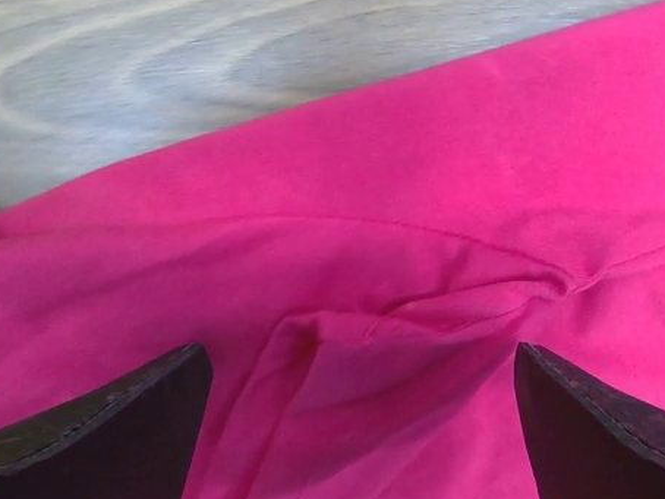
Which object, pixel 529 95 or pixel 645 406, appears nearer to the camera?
pixel 645 406

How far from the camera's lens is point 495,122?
154 mm

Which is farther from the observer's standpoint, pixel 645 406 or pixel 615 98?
pixel 615 98

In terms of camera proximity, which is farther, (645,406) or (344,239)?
(344,239)

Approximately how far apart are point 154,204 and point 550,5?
11.8 cm

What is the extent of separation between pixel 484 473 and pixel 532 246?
74mm

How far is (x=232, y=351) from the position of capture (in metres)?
0.16

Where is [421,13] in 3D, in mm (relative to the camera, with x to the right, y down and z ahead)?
(24, -62, 154)

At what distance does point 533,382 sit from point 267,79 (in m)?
0.10

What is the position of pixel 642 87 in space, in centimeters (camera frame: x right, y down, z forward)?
(8.3, -4.4, 15.0)

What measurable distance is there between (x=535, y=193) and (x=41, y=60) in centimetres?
13.2

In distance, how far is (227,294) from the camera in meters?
0.15

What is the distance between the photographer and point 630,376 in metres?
0.17

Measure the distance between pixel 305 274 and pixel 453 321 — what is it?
0.04 meters

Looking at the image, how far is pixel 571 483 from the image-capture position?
0.330 ft

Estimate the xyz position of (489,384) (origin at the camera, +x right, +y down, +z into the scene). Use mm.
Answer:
(47, 41, 167)

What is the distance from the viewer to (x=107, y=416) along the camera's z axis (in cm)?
9.9

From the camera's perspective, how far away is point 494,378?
166mm

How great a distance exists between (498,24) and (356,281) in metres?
0.08

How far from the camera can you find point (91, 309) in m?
0.15

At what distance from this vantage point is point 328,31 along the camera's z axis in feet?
0.50
